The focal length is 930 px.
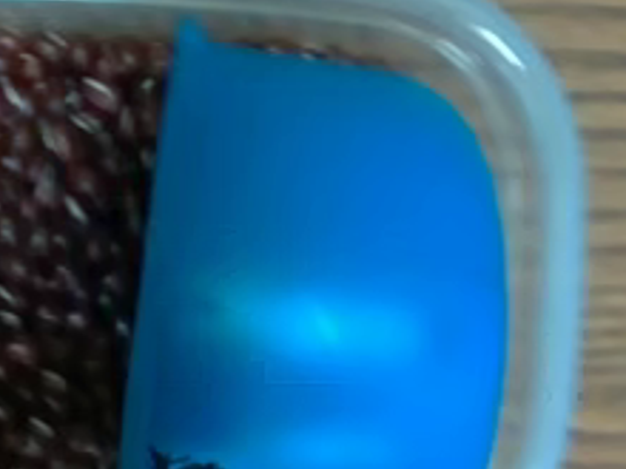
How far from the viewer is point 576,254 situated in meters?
0.17

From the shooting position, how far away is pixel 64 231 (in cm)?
16.4

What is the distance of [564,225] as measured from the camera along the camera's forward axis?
0.547 feet

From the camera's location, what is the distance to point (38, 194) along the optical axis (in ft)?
0.53

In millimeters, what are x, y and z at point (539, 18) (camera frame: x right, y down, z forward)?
(55, -55, 242)

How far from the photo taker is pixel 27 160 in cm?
16.0

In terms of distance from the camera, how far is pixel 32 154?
160mm

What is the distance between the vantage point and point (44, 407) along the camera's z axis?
0.17 metres

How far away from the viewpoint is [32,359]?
0.17m

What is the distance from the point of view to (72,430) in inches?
6.77
